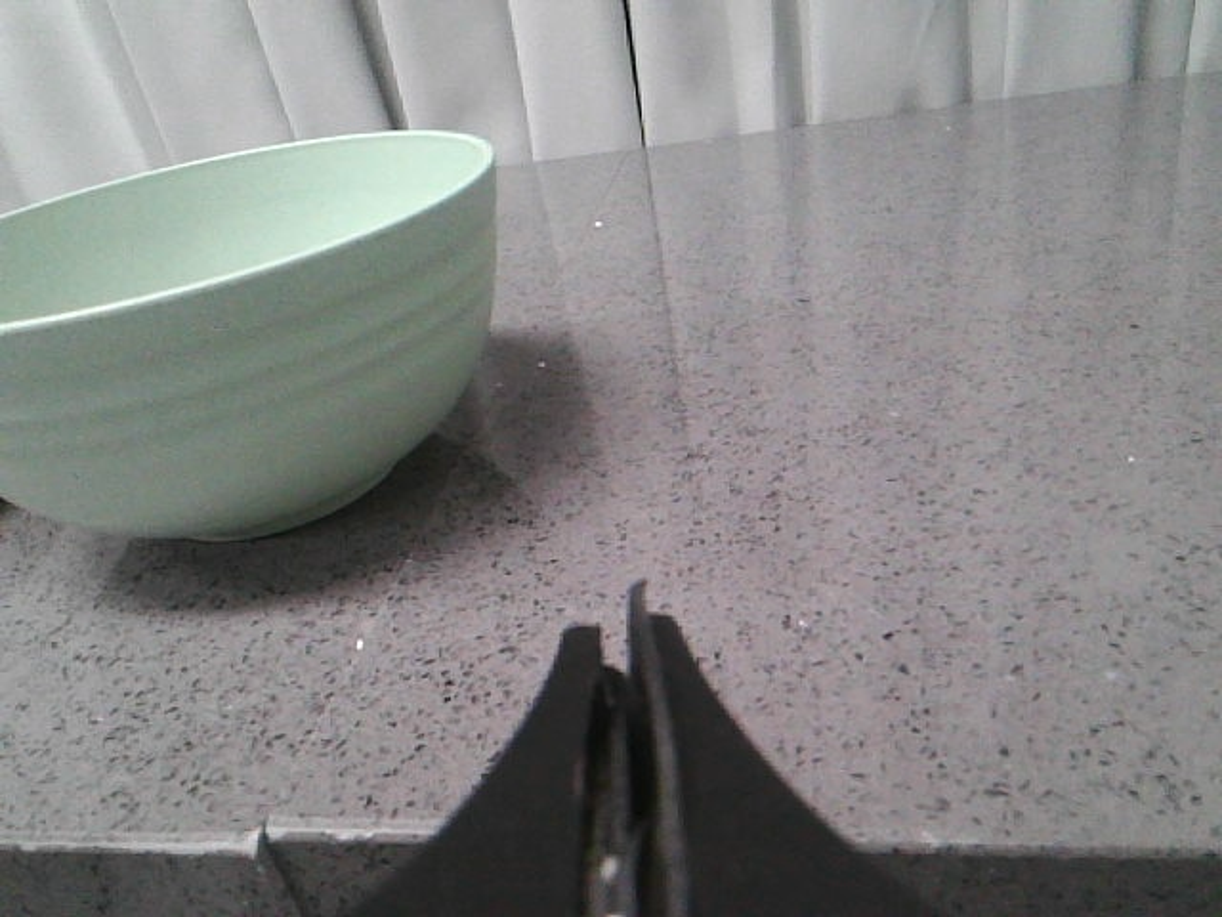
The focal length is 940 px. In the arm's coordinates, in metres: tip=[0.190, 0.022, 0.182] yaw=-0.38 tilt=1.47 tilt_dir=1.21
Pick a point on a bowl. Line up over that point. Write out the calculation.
Bowl: at (230, 335)
Going straight down, the gripper lands: below the picture
Offset right in the picture: about -0.090 m
Offset up in the picture: about 0.121 m
Picture right, in the arm's axes = (cos(yaw), sin(yaw)) = (cos(-0.38), sin(-0.38)) = (0.929, -0.371)
Picture up, in the arm's axes = (-sin(yaw), cos(yaw)) = (0.371, 0.929)
Move = offset right * picture right + offset up * picture up = -0.090 * (0.929, -0.371) + 0.121 * (0.371, 0.929) = (-0.039, 0.146) m
Goal = tip + move = (0.190, 0.022) + (-0.039, 0.146) = (0.151, 0.168) m
Length of the move = sqrt((-0.039)^2 + 0.146^2) = 0.151 m
Lined up to begin with (within 0.02 m)? 0.151 >= 0.02, so no
